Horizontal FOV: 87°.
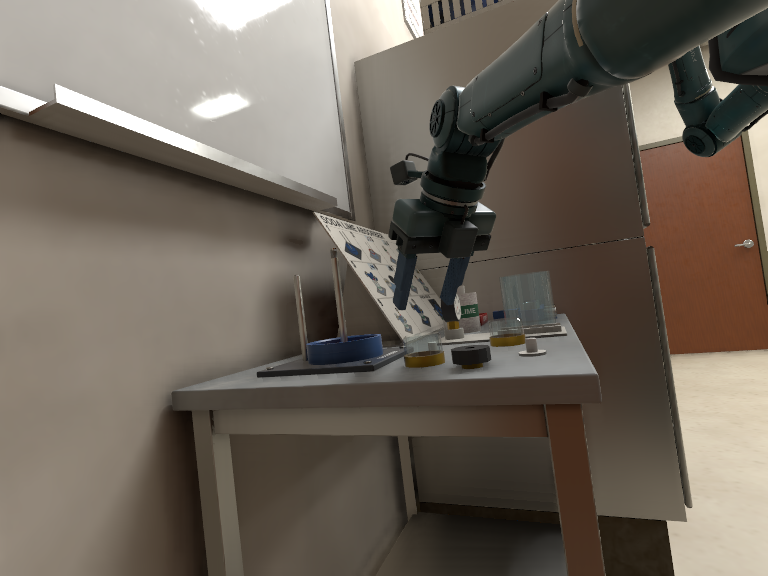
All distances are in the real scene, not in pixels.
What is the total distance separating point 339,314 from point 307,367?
88 mm

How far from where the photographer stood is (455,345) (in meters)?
0.615

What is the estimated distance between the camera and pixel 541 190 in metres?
1.026

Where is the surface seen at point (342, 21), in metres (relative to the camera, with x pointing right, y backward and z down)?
(-0.123, -1.188, -0.787)

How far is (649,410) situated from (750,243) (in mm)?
4114

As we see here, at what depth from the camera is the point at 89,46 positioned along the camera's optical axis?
1.518 ft

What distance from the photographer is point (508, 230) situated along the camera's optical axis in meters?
1.058

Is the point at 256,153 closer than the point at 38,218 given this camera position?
No

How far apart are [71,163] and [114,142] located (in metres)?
0.052

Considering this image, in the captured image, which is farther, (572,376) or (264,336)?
(264,336)

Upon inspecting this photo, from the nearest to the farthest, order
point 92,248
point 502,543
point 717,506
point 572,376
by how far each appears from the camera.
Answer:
point 572,376 → point 92,248 → point 502,543 → point 717,506

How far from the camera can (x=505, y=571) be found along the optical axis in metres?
0.829

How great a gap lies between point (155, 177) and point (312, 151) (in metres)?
0.428

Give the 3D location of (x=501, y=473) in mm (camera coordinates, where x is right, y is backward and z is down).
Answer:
(312, -1070, 493)

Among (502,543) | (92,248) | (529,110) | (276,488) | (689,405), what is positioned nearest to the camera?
(529,110)

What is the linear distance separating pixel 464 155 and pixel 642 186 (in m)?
0.769

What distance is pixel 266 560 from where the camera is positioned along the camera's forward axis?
0.630 meters

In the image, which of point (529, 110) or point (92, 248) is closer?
point (529, 110)

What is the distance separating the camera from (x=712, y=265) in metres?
3.980

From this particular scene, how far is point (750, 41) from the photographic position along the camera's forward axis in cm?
44.1

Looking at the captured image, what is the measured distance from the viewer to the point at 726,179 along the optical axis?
12.902 ft

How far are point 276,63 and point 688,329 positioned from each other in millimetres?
4701

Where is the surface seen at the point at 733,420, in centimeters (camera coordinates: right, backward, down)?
(194.5, -224.0, 73.7)
